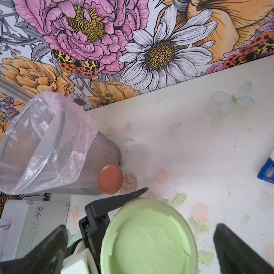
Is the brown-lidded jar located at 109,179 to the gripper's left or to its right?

Left.

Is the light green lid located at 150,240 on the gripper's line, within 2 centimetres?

No.

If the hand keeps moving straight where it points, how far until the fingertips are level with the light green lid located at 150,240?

2.0 centimetres.

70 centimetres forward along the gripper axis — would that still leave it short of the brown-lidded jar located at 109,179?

No.

